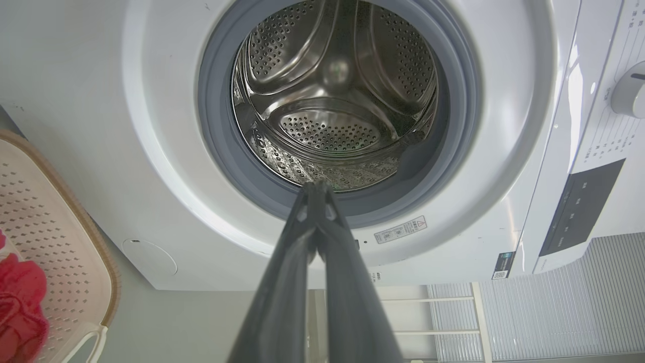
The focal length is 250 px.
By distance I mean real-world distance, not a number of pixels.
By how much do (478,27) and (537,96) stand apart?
0.101 meters

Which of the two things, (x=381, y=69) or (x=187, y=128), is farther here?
(x=381, y=69)

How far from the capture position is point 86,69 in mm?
289

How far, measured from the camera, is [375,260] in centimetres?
42.2

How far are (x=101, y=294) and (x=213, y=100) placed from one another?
32.6 centimetres

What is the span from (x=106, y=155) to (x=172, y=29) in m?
0.214

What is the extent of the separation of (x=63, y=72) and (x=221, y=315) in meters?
0.757

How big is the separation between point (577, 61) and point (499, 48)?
0.075 m

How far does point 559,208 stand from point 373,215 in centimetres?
25.3

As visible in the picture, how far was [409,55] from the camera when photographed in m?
0.579

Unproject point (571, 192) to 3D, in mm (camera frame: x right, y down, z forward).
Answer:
(334, 23, 319)

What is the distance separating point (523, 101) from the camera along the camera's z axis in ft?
0.890

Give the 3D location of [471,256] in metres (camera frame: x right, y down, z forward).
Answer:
(0.236, 0.129, 0.387)

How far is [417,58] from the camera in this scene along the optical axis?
1.874 feet

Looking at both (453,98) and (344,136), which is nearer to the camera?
(453,98)

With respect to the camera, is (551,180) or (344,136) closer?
(551,180)

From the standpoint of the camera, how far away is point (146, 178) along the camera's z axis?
370 mm

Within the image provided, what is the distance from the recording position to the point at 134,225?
0.433m

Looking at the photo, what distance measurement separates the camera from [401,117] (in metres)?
0.677

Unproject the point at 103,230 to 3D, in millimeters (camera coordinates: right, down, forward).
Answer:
(-404, 104, 453)

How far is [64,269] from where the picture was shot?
1.132 feet
